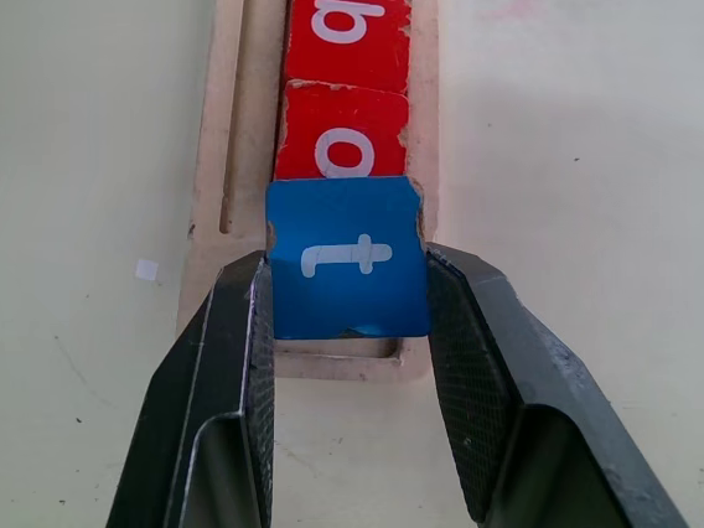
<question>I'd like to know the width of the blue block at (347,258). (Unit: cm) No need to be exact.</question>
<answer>3 cm</answer>
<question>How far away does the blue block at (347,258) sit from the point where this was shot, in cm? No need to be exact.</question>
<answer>9 cm</answer>
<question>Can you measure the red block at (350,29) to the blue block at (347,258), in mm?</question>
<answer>63 mm</answer>
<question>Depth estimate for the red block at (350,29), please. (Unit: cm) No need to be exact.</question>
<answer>12 cm</answer>
